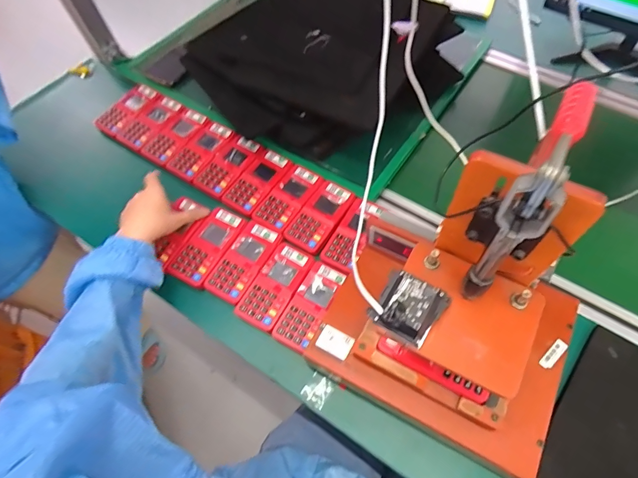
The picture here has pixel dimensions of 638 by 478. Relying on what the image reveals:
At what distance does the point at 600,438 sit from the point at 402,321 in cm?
31.6

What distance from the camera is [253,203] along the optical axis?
60.9 cm

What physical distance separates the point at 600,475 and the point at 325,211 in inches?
18.65

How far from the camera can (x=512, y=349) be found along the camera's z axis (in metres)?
0.333

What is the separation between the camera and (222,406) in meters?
1.185

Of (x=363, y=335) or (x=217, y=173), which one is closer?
(x=363, y=335)

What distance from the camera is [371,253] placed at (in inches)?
19.88

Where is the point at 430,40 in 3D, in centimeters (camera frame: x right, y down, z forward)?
(20.6, -36.5, 68.4)

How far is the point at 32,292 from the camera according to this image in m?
0.916

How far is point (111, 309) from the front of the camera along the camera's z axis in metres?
0.456

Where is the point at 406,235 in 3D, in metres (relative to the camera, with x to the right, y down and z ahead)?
(0.112, -0.005, 0.477)

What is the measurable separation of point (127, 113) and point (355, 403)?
629mm

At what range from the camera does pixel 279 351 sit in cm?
50.5

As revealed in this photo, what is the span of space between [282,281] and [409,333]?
0.804ft

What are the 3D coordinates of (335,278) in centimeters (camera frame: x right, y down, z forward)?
(2.5, 5.6, 53.6)

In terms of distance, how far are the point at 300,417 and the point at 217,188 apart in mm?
400

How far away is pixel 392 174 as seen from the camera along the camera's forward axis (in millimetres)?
629

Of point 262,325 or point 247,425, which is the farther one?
point 247,425

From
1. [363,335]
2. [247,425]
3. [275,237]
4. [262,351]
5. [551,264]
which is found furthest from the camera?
[247,425]

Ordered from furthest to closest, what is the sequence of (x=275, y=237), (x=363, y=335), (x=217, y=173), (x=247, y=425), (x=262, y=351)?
(x=247, y=425) → (x=217, y=173) → (x=275, y=237) → (x=262, y=351) → (x=363, y=335)

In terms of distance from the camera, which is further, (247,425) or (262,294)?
(247,425)

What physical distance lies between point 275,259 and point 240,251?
0.055 metres

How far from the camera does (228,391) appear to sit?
118.6cm
